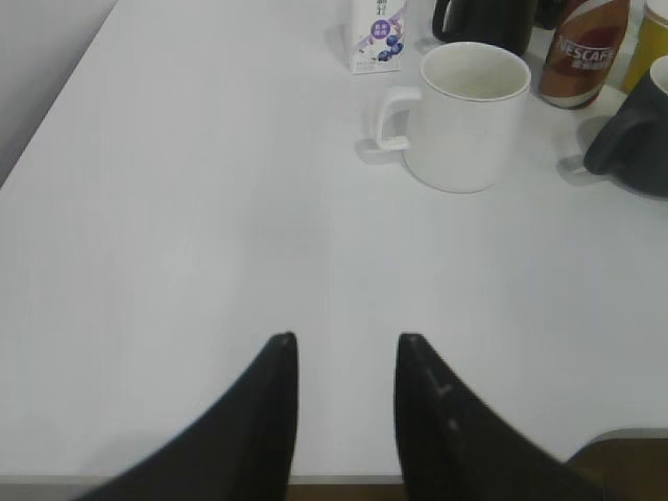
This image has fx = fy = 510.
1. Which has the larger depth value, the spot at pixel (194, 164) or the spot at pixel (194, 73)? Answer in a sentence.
The spot at pixel (194, 73) is farther.
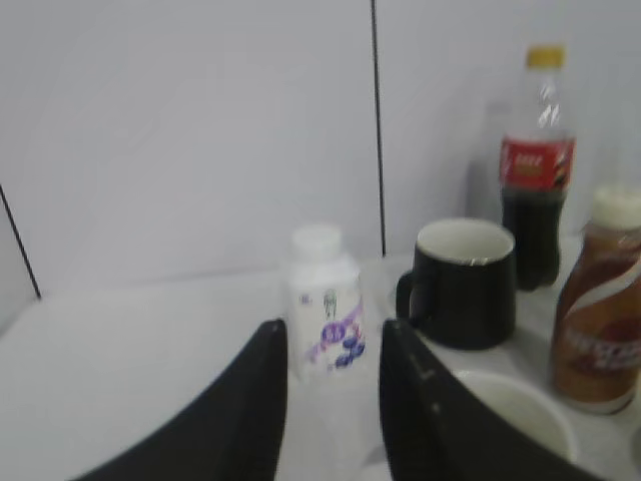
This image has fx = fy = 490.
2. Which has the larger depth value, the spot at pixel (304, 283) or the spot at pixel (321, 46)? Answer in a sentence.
The spot at pixel (321, 46) is farther.
